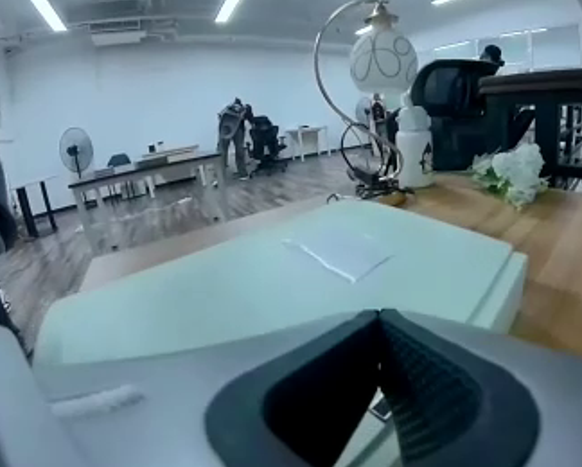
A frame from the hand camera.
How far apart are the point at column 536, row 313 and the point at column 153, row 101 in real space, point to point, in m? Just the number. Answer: 5.827
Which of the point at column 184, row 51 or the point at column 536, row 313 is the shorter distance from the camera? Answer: point at column 536, row 313
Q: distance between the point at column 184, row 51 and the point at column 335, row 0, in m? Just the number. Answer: 3.137
